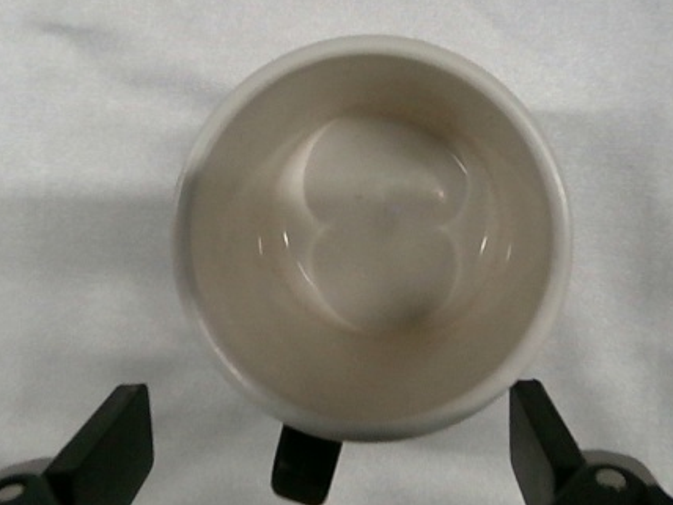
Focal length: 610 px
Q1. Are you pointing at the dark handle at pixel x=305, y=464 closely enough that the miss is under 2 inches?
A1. yes

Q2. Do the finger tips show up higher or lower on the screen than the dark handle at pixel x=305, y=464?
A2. higher

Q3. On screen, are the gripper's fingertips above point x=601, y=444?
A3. yes

